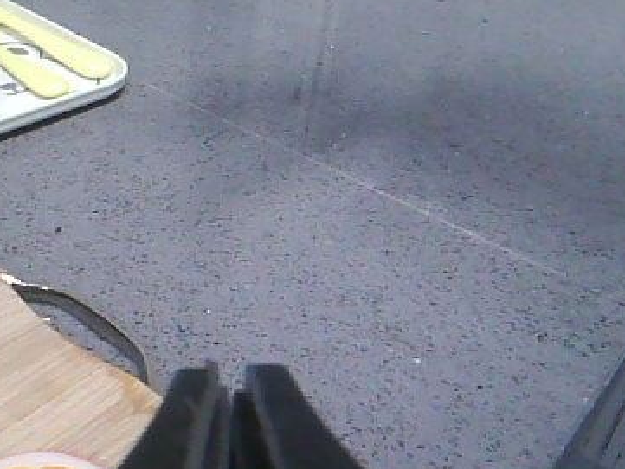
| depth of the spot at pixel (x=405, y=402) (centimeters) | 34.6 |
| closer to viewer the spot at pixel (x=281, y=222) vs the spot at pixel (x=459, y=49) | spot at pixel (x=281, y=222) |
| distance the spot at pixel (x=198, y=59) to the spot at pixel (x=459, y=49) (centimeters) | 21.1 |
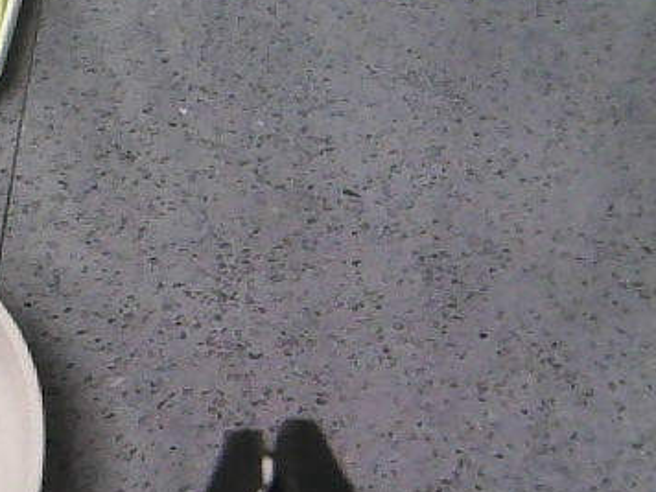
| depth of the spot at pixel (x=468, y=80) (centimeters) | 37.9 |
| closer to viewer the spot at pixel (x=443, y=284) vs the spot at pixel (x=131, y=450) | spot at pixel (x=131, y=450) |
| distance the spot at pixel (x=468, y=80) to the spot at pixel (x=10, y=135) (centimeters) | 18.7 |
